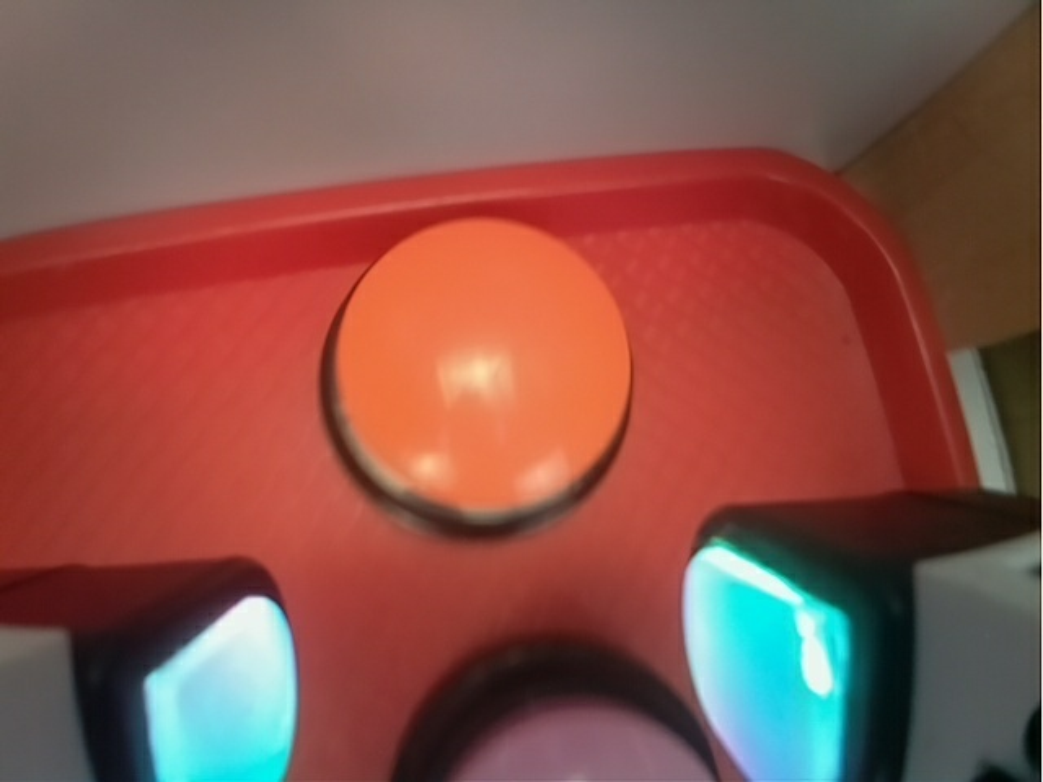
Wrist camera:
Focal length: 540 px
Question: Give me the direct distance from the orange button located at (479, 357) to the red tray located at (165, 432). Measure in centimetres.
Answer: 9.7

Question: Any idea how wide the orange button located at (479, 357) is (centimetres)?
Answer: 7.3

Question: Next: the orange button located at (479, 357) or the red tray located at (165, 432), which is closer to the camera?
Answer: orange button

